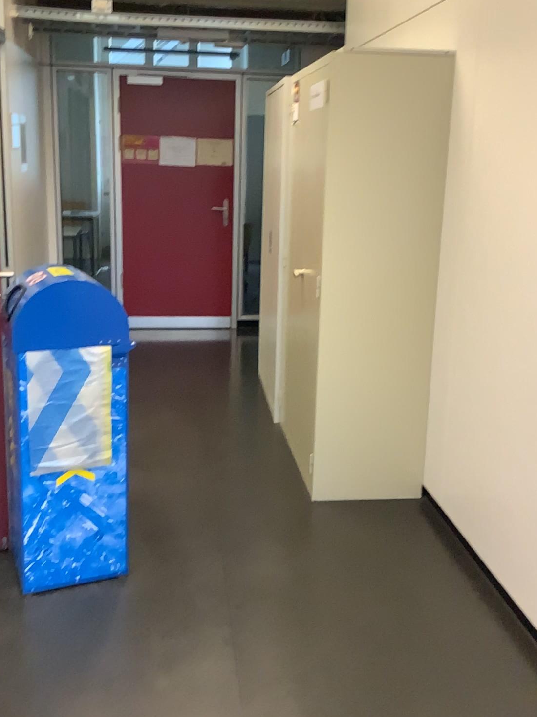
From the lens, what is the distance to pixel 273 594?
2724 millimetres

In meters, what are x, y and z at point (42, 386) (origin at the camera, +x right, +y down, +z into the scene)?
(-0.74, 0.09, 2.56)

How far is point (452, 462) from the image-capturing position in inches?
127

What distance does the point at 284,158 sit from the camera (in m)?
4.27

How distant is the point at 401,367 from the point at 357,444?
0.39 meters

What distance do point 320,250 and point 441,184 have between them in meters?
0.58

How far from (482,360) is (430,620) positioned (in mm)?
932

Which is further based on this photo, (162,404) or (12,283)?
(162,404)

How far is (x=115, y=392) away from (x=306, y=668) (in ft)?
3.45

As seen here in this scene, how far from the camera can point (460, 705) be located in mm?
2220

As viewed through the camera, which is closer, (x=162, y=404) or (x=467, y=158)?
(x=467, y=158)

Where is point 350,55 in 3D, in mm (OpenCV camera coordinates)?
(329, -1218, 3080)

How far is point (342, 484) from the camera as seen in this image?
3.48m

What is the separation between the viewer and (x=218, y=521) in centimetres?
325

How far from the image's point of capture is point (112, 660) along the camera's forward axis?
2.35m

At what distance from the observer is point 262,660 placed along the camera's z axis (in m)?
2.37

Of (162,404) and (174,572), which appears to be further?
(162,404)

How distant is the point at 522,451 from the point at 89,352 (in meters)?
1.45

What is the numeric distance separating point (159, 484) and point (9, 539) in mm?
782

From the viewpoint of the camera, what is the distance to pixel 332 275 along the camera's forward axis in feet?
10.6

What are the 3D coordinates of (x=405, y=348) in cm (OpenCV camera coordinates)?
(59, -4, 336)

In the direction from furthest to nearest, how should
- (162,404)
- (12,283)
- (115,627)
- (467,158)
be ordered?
(162,404), (467,158), (12,283), (115,627)

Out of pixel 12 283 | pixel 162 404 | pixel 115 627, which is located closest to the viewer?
pixel 115 627
